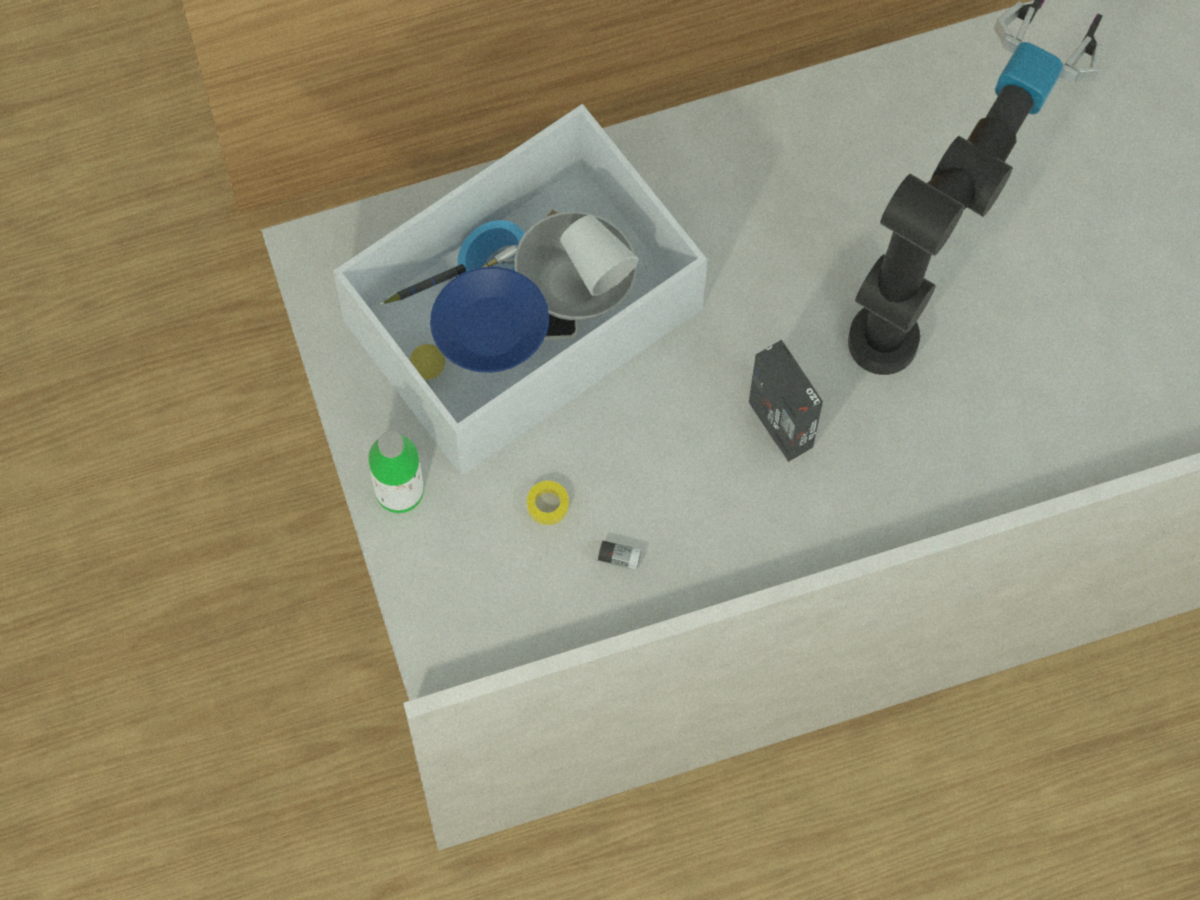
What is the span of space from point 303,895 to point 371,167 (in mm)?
1124

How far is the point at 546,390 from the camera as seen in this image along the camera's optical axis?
153.02 inches

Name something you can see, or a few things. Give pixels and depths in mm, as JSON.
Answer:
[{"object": "ball", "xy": [427, 361], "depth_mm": 3953}, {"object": "bottle", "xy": [396, 472], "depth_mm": 3804}]

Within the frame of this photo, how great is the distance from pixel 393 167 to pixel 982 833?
135.7cm

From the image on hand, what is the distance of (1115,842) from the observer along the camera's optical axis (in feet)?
14.828

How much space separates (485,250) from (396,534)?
1.273ft

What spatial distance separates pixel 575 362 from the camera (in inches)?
152.29

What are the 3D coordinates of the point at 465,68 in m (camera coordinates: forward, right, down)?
(4.606, -0.197, -0.560)

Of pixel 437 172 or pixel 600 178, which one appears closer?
pixel 600 178

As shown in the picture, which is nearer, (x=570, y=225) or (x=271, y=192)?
(x=570, y=225)

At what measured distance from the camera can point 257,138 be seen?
460.2 cm

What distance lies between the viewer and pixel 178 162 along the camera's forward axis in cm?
485.2

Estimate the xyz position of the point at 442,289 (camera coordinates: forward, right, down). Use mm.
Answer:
(3889, -195, -199)

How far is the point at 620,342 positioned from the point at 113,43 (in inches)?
53.80

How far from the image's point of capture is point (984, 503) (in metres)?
3.945

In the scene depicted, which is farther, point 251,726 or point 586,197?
point 251,726

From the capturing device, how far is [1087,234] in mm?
4061

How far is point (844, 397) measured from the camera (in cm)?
398.9
